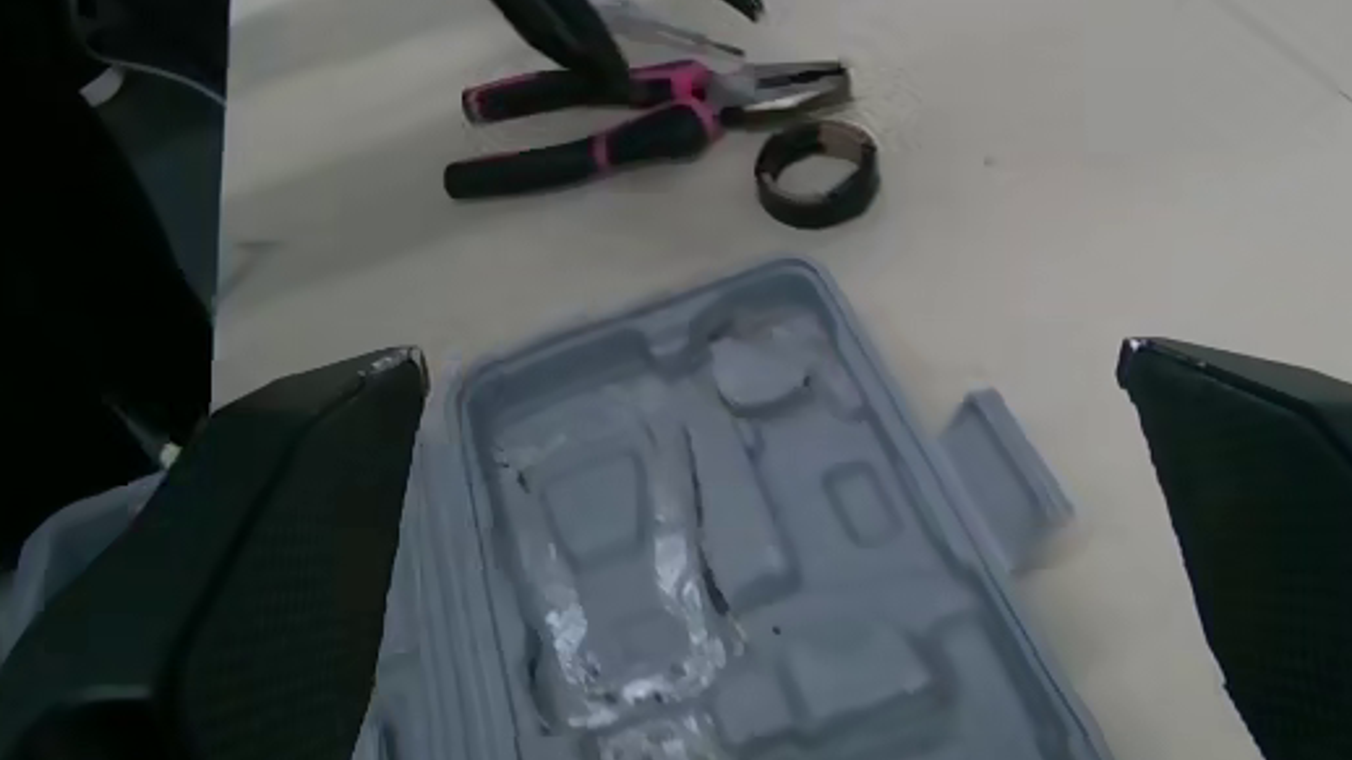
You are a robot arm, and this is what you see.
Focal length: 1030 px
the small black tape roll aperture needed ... 1.6 inches
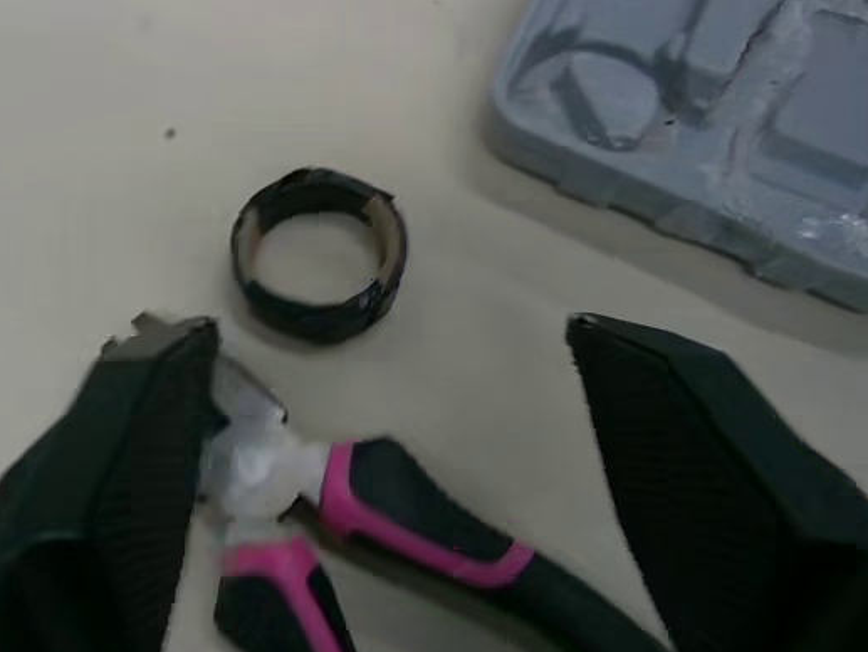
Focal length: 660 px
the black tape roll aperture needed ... 1.6 inches
